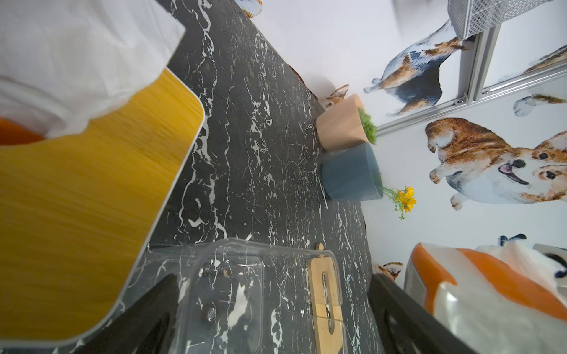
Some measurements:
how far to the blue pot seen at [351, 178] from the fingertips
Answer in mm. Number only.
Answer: 409
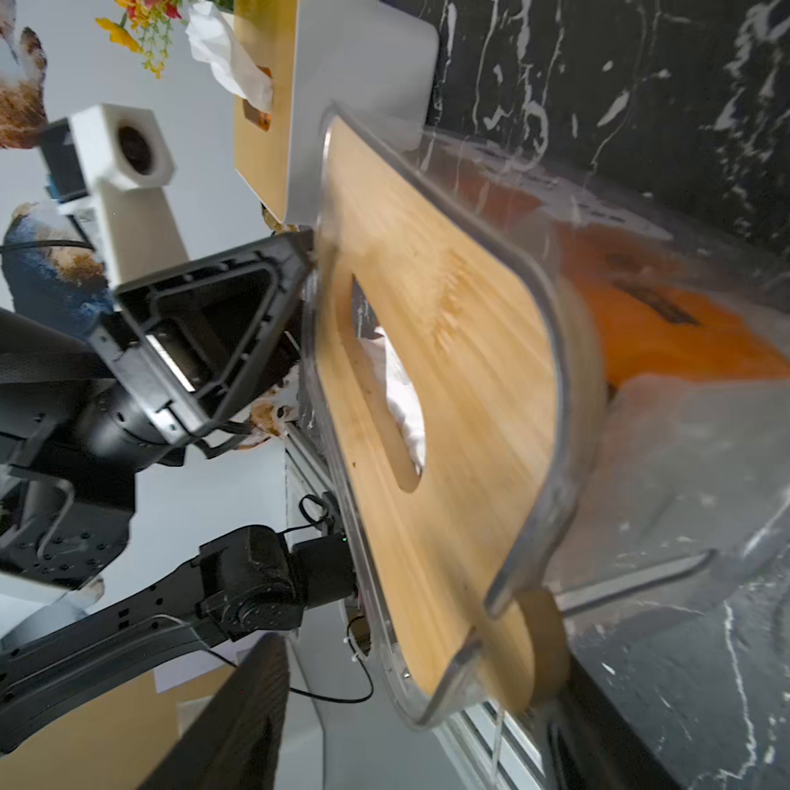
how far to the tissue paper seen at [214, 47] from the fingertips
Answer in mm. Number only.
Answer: 342
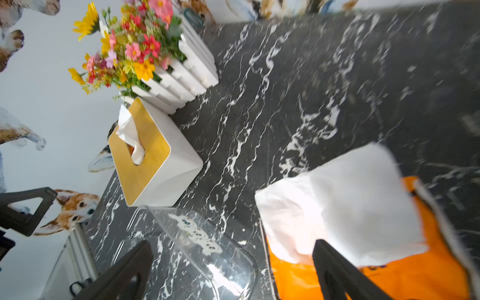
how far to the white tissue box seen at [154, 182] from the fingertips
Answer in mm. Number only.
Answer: 241
